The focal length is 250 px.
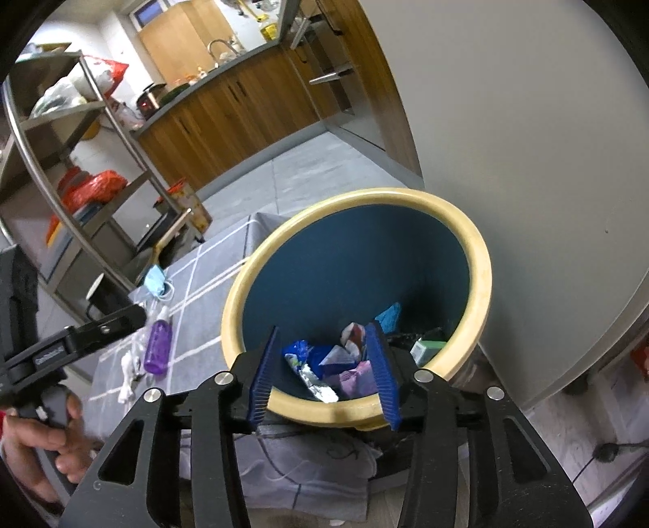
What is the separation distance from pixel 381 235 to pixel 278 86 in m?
1.596

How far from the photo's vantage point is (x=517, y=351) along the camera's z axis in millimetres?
226

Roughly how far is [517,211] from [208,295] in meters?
0.400

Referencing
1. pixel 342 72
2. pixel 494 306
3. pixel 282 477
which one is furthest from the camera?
pixel 342 72

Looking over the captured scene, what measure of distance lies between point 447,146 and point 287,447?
33.4cm

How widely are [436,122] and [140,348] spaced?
0.483m

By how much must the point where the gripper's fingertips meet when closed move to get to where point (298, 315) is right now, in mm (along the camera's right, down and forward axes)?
(-39, 28, 213)

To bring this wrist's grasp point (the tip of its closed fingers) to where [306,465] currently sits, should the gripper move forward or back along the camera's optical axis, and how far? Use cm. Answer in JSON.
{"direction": "forward", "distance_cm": 5.9}

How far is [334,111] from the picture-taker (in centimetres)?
107.1

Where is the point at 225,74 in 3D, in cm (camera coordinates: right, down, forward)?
(-66.0, -128.1, 117.6)

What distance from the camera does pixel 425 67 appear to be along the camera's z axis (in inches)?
6.19

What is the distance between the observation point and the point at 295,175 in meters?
1.212

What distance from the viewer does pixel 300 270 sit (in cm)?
33.2

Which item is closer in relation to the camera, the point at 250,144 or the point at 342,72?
the point at 342,72

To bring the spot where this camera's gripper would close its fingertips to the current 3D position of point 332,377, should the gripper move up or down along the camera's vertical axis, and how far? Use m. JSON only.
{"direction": "down", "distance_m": 0.088}

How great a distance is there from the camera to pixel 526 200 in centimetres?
13.7

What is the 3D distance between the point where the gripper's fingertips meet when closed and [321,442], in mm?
160

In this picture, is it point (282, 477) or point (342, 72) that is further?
point (342, 72)

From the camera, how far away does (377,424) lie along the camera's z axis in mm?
127

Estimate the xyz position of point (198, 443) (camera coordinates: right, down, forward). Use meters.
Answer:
(-0.033, 0.045, 0.046)

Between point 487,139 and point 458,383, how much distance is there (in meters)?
0.339

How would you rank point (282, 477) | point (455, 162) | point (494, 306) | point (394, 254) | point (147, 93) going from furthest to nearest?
1. point (147, 93)
2. point (394, 254)
3. point (494, 306)
4. point (455, 162)
5. point (282, 477)

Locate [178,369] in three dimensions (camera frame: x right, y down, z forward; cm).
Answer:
(-19.4, 13.3, 26.8)

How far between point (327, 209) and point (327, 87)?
943 mm

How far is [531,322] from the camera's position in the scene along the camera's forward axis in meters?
0.183

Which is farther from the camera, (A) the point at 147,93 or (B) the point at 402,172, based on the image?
(A) the point at 147,93

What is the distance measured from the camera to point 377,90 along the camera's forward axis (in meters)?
0.499
